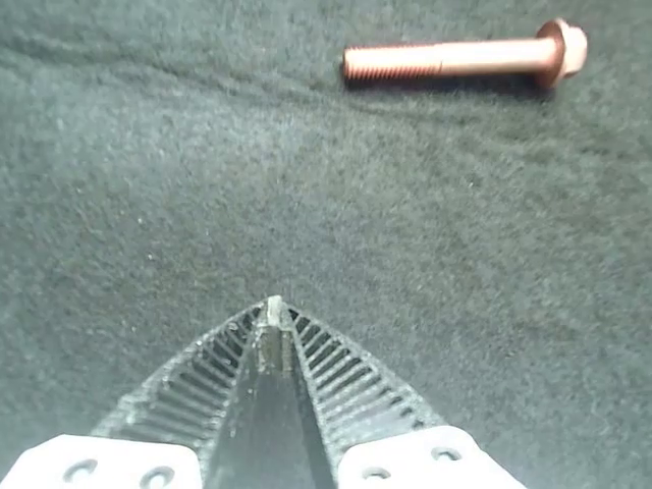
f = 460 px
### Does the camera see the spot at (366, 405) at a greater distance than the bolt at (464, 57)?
no

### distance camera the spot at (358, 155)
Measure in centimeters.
15.5 cm

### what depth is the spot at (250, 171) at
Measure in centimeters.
14.9 cm

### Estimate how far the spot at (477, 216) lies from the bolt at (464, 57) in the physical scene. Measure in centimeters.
5.4 cm

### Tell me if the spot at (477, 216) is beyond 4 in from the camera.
yes

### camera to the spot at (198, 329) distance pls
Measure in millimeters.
141 mm

